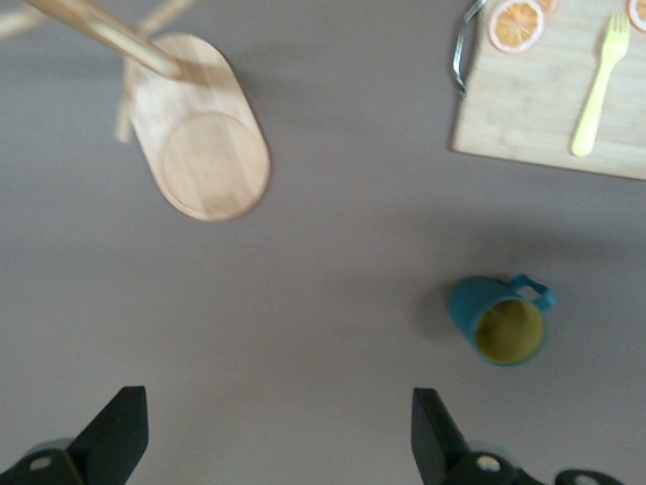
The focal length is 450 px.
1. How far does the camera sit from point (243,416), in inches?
24.0 in
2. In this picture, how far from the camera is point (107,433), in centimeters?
12.1 cm
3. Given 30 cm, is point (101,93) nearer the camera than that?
No
